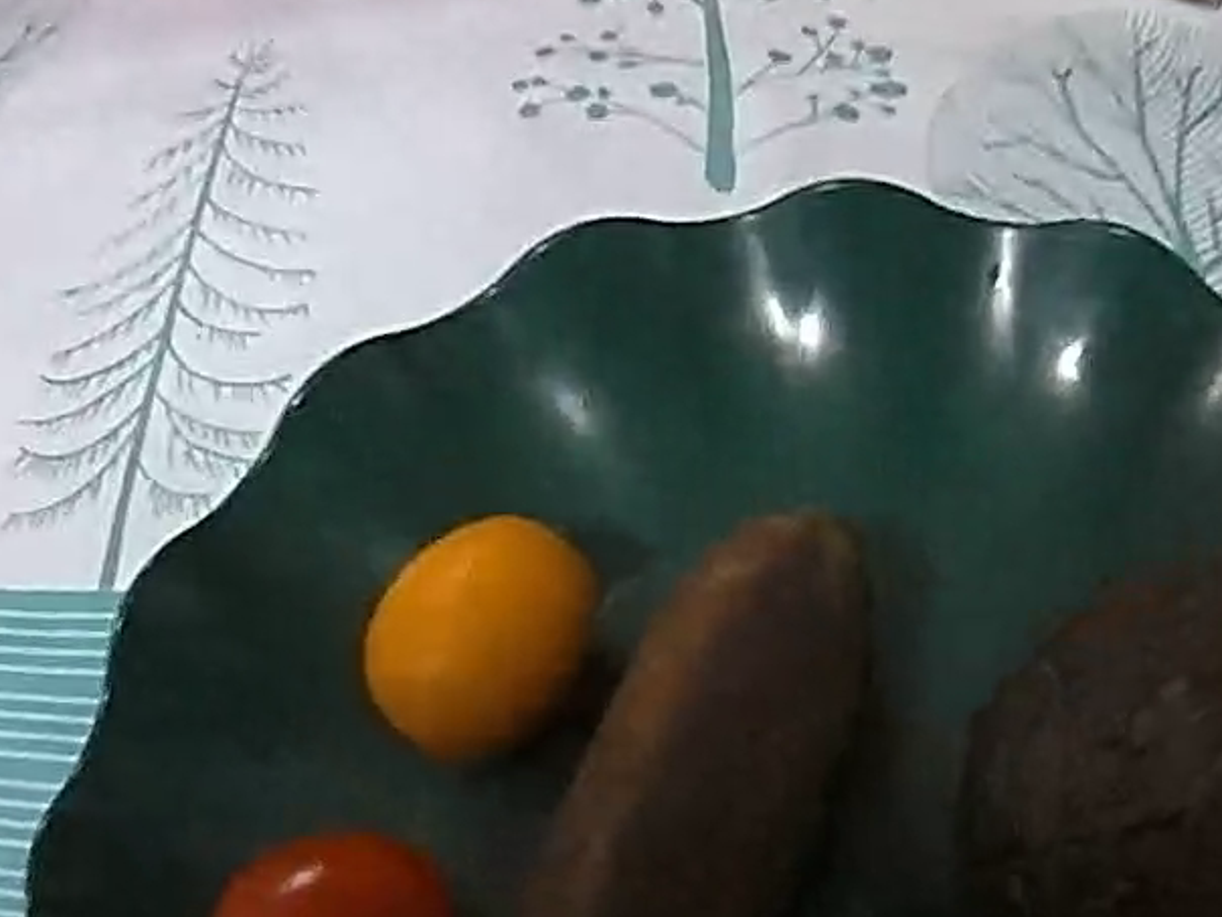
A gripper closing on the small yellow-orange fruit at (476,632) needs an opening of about 31 mm.
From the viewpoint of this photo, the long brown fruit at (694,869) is 146 mm away.
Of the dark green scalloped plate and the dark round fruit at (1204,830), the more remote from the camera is the dark green scalloped plate.
